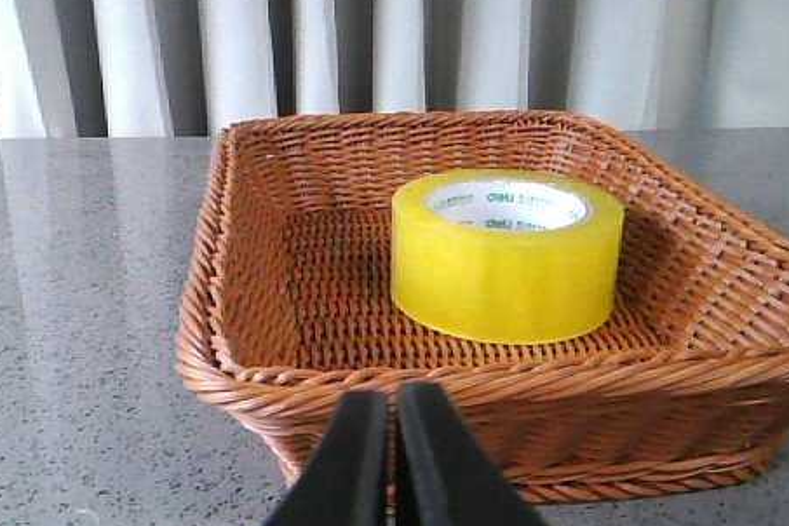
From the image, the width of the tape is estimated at 10 centimeters.
